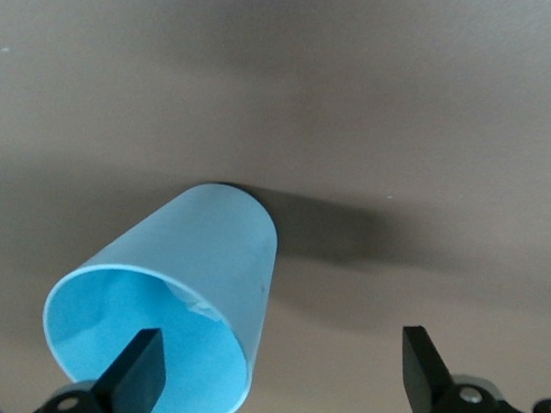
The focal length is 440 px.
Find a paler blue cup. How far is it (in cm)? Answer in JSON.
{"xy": [189, 271], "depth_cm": 14.4}
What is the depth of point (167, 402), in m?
0.167
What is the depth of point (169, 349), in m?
0.190
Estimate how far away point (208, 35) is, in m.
0.184
